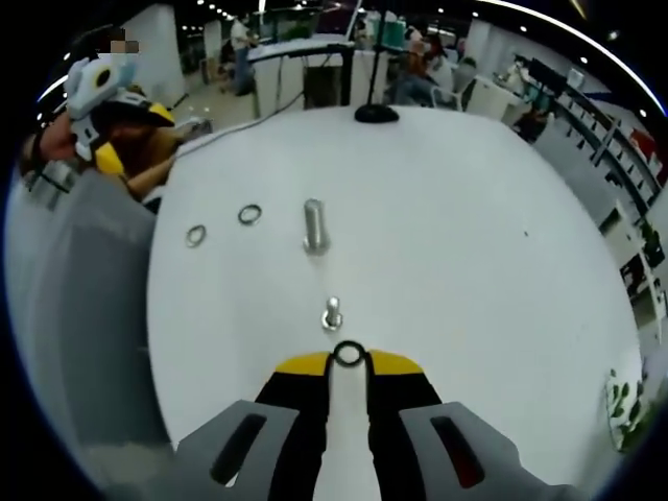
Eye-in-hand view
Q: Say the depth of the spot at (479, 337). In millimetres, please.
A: 204 millimetres.
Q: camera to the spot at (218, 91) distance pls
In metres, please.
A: 2.889 metres.
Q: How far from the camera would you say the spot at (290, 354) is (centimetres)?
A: 19.0 centimetres.
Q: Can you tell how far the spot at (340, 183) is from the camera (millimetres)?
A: 316 millimetres.
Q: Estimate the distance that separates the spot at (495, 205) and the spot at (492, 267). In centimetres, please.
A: 14.8 centimetres.
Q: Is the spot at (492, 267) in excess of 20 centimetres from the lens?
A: Yes.
